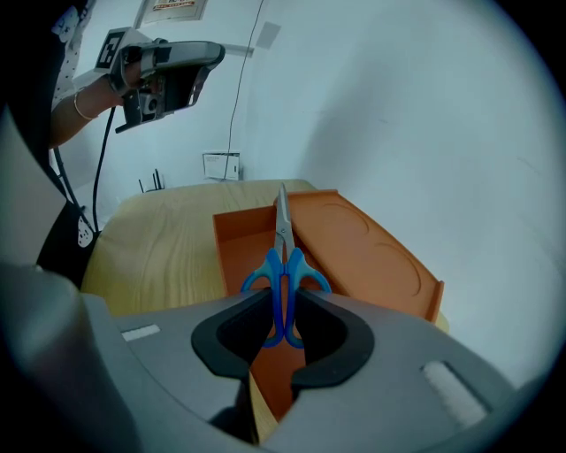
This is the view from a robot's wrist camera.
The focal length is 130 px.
the open container located at (x=379, y=264) depth from viewpoint: 14cm
